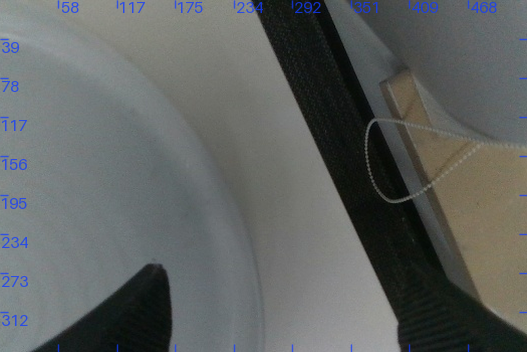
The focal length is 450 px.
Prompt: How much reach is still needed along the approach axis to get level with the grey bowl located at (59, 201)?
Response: approx. 1.9 in

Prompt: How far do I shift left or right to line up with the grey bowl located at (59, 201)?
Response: left by 3.1 in

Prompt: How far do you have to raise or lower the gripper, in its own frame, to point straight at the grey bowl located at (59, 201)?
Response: up by 0.3 in

